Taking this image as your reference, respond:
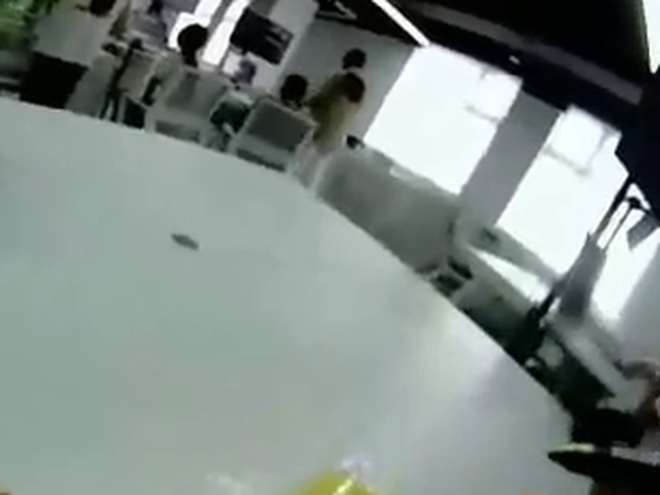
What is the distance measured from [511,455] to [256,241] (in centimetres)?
51.0

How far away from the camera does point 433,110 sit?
209.27 inches

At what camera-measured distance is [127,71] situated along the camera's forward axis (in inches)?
118.13

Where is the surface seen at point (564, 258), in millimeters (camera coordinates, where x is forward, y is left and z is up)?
(4242, -2428, -57)

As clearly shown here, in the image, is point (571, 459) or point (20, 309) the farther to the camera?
point (571, 459)

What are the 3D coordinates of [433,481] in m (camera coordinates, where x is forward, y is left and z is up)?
(0.400, -0.110, -0.226)

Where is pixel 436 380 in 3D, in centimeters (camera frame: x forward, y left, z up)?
(61.9, -15.5, -18.6)

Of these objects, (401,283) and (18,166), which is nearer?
(18,166)

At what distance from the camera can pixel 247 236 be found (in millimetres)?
731

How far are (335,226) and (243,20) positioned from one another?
2.92 m

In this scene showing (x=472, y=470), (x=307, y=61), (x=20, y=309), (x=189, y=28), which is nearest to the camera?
(x=20, y=309)

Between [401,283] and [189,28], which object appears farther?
[189,28]

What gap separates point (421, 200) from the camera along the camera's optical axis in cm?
134.1

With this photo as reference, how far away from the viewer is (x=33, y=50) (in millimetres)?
1990

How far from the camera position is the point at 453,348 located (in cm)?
78.8

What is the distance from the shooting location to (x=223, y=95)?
281.6 centimetres

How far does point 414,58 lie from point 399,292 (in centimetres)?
538.4

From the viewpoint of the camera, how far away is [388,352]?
0.62 metres

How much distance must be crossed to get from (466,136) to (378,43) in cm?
192.3

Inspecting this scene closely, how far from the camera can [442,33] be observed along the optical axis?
5113 millimetres

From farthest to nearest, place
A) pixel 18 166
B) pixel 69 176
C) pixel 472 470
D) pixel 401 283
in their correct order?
pixel 401 283 → pixel 69 176 → pixel 18 166 → pixel 472 470

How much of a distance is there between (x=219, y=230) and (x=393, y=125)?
5.22m

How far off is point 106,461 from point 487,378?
0.66m
